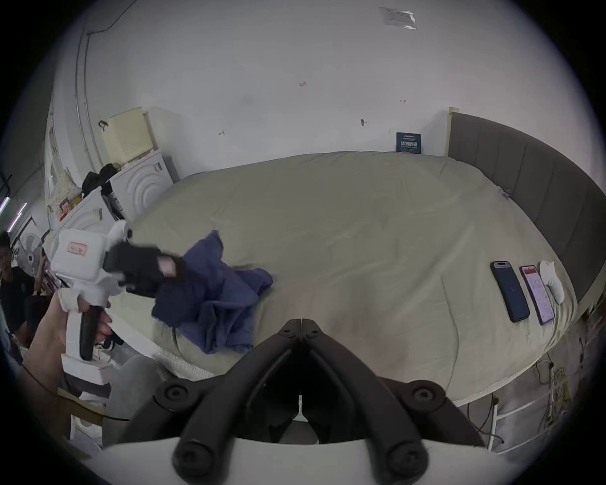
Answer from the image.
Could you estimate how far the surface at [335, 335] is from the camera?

It's about 24.1cm away.

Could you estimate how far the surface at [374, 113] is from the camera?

It's about 85.7cm away.

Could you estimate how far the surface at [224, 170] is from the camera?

It's about 110.8cm away.

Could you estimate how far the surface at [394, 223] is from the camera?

It's about 39.8cm away.

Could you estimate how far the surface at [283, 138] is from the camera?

It's about 105.9cm away.

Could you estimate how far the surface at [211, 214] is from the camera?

It's about 58.1cm away.

